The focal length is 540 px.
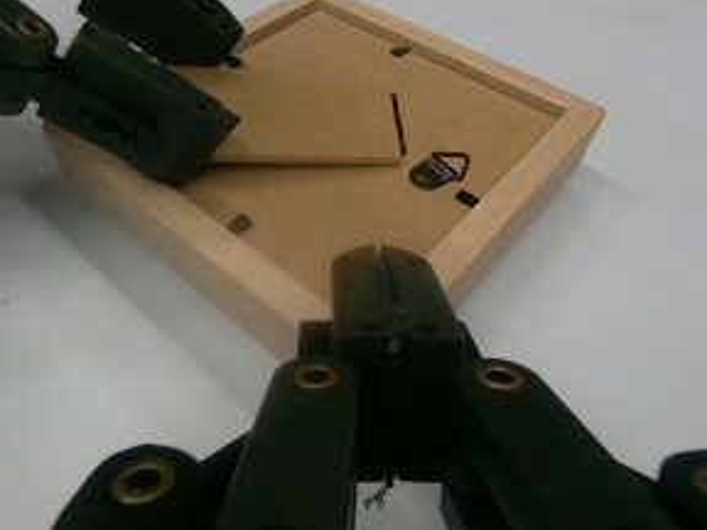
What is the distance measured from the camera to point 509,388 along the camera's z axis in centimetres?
7.1

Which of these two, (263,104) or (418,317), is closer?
(418,317)

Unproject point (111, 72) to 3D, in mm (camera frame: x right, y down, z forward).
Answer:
(-52, -41, 111)

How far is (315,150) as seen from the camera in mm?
149

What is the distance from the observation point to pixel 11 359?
0.450 feet

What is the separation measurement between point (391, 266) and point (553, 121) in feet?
0.33

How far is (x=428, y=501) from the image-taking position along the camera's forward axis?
12.2cm

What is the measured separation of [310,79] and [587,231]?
103 millimetres

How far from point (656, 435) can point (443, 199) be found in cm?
8.0

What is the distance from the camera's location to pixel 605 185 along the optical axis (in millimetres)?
193

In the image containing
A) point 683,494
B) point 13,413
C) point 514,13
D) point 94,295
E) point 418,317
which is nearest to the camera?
point 683,494

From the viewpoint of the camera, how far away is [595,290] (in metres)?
0.16

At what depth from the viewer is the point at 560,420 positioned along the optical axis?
65 millimetres

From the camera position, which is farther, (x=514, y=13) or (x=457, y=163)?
(x=514, y=13)

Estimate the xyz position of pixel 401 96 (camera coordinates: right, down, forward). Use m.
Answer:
(0.015, -0.054, 0.173)

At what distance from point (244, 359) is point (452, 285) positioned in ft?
0.21

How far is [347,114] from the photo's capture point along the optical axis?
16.1cm

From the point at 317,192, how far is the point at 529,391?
8.8 cm

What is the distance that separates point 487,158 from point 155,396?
11.2 centimetres

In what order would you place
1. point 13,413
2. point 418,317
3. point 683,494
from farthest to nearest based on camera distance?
point 13,413 > point 418,317 > point 683,494

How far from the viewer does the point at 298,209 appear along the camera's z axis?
140mm

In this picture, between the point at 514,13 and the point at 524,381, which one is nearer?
the point at 524,381

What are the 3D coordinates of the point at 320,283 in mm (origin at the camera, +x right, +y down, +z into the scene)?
(-7, 4, 113)
